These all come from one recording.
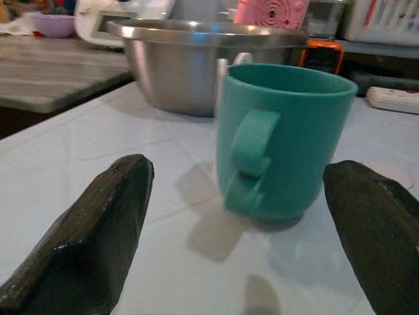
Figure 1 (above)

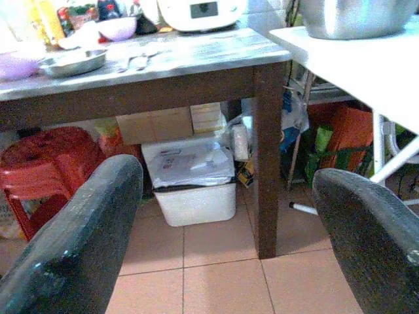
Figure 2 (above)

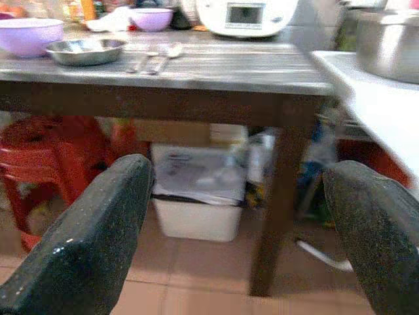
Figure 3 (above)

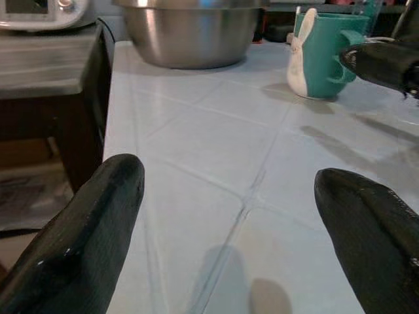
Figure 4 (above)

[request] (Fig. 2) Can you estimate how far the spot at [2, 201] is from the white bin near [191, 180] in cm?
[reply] I get 78.3 centimetres.
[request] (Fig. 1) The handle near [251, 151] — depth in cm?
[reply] Depth: 12.3 centimetres.
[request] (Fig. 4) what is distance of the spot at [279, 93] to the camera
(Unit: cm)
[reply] Depth: 35.7 centimetres.
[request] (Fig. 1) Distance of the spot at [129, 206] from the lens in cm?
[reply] Maybe 7.6 centimetres.
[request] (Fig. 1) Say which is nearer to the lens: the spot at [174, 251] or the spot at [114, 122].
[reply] The spot at [174, 251] is the nearer one.
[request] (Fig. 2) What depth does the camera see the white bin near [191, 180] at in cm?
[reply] Looks like 96.2 centimetres.
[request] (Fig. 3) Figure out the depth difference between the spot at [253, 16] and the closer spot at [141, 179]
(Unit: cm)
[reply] About 66.4 centimetres.
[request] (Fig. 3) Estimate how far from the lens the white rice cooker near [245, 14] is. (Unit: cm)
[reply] The white rice cooker near [245, 14] sits about 75.7 centimetres away.
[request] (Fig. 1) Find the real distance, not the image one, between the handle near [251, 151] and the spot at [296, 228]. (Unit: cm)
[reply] 8.6 centimetres
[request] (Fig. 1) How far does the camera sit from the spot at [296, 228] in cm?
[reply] Around 17.9 centimetres.
